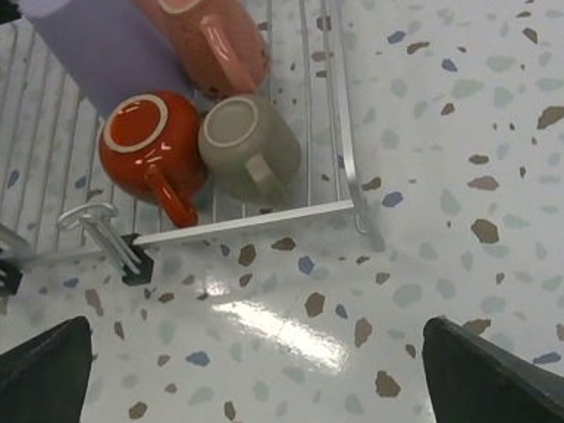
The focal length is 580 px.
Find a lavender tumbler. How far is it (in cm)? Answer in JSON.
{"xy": [110, 49], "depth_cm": 41.3}
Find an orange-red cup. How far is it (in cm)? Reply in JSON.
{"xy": [150, 154], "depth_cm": 40.0}
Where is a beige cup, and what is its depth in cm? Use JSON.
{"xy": [251, 150], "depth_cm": 37.8}
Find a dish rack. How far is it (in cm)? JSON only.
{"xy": [22, 196], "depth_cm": 57.0}
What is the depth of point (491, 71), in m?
0.449
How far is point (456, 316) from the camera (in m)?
0.386
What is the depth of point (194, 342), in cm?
44.4
